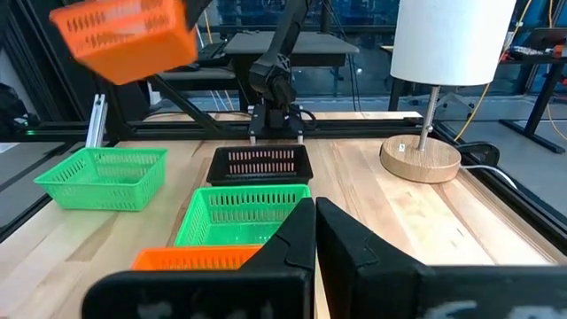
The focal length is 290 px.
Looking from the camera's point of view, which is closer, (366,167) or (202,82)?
(366,167)

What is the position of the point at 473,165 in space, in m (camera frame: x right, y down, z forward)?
(0.341, 0.012, 0.528)

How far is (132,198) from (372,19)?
136.85 inches

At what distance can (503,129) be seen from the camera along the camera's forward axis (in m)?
2.964

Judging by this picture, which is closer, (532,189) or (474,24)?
(474,24)

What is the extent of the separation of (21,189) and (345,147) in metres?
2.327

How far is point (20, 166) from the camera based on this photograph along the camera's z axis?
86.16 inches

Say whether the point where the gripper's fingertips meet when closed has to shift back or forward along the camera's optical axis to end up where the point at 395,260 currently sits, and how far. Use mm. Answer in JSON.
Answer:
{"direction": "back", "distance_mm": 49}

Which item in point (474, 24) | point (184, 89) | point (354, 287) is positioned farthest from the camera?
point (184, 89)

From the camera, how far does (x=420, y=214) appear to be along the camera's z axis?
16.74 inches

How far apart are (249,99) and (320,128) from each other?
1.331 ft

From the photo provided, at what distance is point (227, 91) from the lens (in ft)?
3.523

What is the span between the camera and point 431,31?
0.406m

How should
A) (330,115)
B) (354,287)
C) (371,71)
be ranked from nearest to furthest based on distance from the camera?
1. (354,287)
2. (330,115)
3. (371,71)

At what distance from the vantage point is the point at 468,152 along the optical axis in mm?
558

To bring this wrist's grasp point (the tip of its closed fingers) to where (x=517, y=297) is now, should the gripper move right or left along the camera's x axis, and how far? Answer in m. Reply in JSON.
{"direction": "right", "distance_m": 0.017}

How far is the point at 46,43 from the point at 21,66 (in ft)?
0.776

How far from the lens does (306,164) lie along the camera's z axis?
45.7 centimetres

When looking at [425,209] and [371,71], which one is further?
[371,71]

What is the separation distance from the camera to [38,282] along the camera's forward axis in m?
0.317

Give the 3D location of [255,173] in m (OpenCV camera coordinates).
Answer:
(-0.061, 0.026, 0.514)

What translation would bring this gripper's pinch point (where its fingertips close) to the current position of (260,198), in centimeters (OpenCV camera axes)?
(-5.1, 3.5, 28.5)

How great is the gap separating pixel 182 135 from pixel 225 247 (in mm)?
422

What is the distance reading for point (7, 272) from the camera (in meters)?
0.328

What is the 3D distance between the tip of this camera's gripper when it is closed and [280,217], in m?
0.305

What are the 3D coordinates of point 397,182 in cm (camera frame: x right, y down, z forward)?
(18.9, 4.2, 50.2)

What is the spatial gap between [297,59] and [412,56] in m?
0.624
